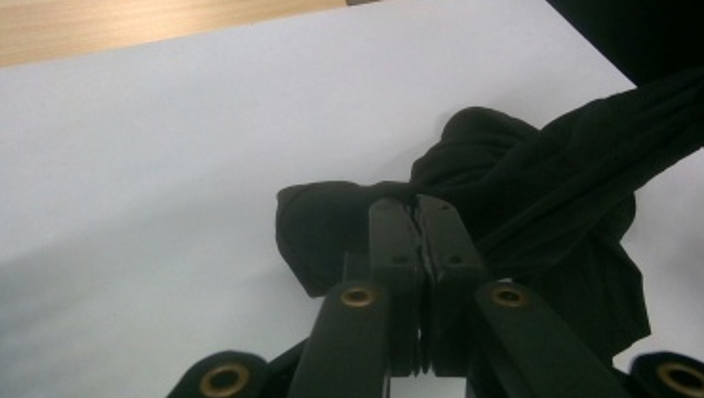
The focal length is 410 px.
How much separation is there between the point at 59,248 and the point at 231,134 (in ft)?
0.402

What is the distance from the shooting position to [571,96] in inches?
17.56

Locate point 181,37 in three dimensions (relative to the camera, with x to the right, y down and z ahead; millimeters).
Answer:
(-132, -125, 326)

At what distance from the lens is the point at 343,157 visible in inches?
12.30

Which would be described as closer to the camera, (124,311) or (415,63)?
(124,311)

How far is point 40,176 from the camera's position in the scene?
24.4 centimetres

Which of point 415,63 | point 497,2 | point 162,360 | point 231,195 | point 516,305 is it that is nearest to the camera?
point 516,305

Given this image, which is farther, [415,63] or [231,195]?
[415,63]

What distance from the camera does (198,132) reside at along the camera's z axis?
28.8cm

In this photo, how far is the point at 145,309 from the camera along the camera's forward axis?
223 mm

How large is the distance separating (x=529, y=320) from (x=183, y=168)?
25.1cm

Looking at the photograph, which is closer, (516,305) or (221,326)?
(516,305)

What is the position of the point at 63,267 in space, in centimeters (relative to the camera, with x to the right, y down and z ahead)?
(-15.2, 3.6, 22.3)

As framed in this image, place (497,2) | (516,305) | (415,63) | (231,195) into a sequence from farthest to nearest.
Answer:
1. (497,2)
2. (415,63)
3. (231,195)
4. (516,305)

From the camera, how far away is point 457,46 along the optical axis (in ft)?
1.407

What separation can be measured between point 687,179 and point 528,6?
27.9cm

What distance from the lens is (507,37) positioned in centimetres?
46.7

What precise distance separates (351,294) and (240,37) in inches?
12.70

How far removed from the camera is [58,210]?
0.776ft

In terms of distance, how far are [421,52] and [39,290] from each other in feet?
1.158

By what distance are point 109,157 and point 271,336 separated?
149 mm

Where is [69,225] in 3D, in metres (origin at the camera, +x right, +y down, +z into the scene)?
(-0.157, 0.015, 0.234)

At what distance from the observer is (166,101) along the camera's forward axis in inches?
11.54
